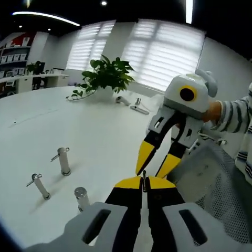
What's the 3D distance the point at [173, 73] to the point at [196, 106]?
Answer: About 7.7 ft.
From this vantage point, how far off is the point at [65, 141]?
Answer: About 1.0 ft.
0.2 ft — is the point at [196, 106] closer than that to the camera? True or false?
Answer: False.
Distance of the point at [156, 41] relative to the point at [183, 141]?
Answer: About 8.8 ft.
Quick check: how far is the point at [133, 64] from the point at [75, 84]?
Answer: About 6.7 ft.
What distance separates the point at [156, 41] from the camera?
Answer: About 6.3 ft.
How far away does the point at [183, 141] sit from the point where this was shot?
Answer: About 0.5 ft.
